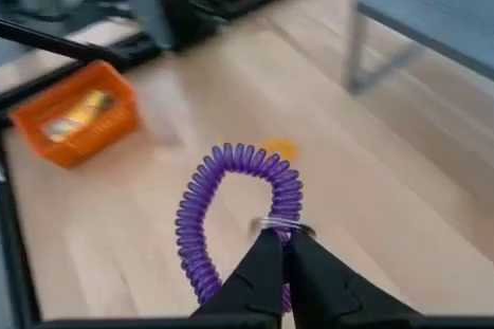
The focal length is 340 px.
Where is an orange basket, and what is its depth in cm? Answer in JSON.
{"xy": [97, 77], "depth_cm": 51.6}
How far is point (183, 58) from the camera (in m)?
0.59
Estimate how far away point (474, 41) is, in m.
0.32
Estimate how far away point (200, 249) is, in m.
0.12
